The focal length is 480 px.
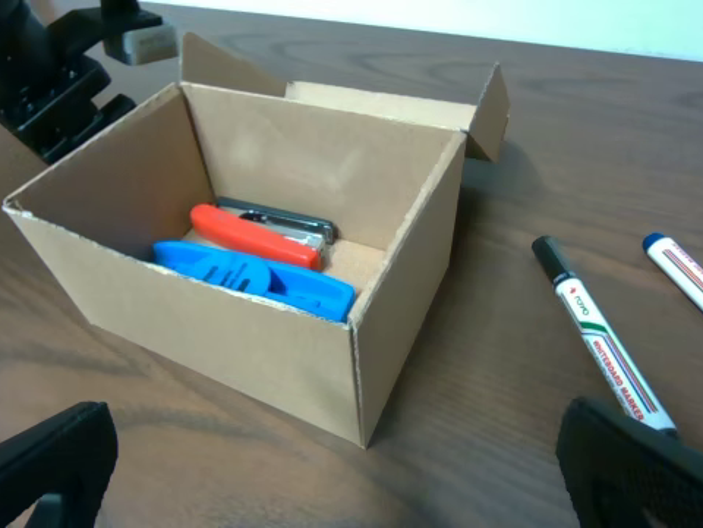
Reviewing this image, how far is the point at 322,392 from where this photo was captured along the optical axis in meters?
0.20

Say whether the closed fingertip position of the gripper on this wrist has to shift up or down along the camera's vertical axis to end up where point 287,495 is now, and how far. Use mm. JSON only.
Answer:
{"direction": "down", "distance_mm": 71}

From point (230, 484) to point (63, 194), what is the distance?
0.563 ft

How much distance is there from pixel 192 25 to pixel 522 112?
486 mm

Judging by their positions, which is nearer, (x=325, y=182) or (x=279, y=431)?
(x=279, y=431)

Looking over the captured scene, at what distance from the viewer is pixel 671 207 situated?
33.8 cm

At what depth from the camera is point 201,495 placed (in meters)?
0.22

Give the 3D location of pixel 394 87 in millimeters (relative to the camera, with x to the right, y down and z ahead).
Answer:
(44, -181, 489)

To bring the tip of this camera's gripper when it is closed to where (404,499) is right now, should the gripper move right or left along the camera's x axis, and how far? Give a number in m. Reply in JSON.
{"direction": "right", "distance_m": 0.028}

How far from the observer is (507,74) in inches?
19.43

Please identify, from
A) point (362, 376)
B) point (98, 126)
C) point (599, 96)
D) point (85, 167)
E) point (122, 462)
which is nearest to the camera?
point (362, 376)

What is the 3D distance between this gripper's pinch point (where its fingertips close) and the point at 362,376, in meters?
0.09

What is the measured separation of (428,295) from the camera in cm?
26.9

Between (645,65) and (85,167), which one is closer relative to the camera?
(85,167)

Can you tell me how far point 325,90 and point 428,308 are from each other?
0.22m

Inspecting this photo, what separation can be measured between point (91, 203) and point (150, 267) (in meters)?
0.10

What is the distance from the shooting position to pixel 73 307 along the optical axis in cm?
30.2

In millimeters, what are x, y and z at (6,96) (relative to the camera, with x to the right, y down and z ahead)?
(-203, -99, 268)

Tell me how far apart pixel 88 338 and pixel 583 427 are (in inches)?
11.12

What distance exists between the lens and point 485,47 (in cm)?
54.3

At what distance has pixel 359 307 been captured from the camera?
0.16 meters

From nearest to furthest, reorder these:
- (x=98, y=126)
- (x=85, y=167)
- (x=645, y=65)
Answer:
(x=85, y=167) < (x=98, y=126) < (x=645, y=65)

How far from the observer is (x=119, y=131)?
0.872ft

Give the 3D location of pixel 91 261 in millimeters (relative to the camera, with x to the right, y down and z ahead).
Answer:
(-119, -1, 212)

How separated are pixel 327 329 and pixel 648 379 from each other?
0.18m

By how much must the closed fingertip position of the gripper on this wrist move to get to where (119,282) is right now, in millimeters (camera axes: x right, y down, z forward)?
(-103, -26, 120)
